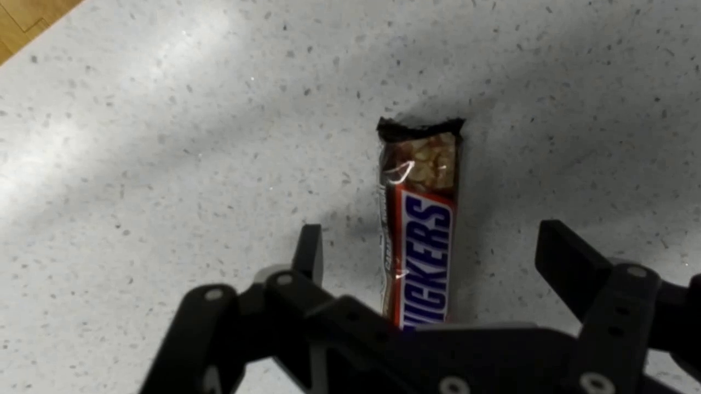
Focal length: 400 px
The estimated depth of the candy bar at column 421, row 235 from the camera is 6.2 inches.
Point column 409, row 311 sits 6.6 inches from the camera.
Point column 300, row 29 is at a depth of 6.1 inches.
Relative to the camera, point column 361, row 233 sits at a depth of 7.1 inches.
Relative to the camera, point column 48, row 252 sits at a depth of 7.0 inches.
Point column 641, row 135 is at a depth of 6.7 inches.
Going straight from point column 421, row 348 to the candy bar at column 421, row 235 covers 3.2 inches.
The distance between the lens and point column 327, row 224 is 7.0 inches.
